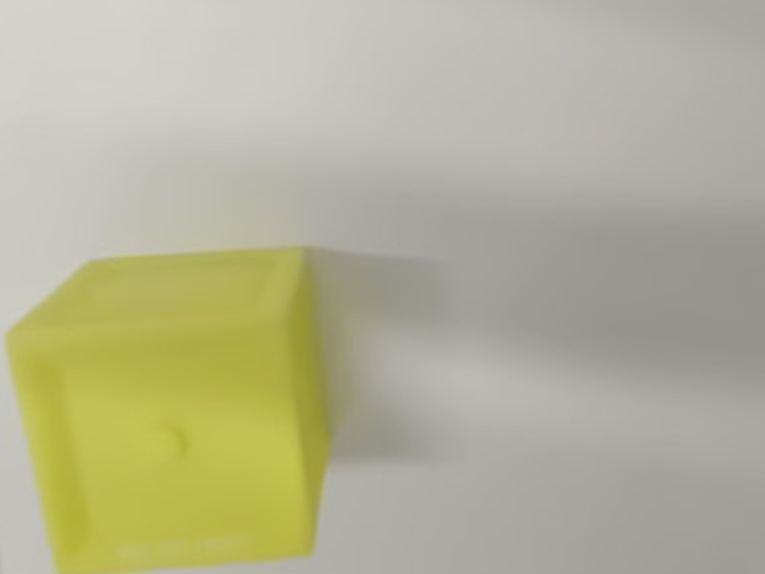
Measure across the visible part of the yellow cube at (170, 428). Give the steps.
True size: about 7.1 cm
Opposite edges: (155, 259), (183, 564)
Size in pixels = sqrt((183 - 155)^2 + (564 - 259)^2) = 306 px
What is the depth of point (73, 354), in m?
0.199
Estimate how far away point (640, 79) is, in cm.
23.1
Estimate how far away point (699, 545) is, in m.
0.266
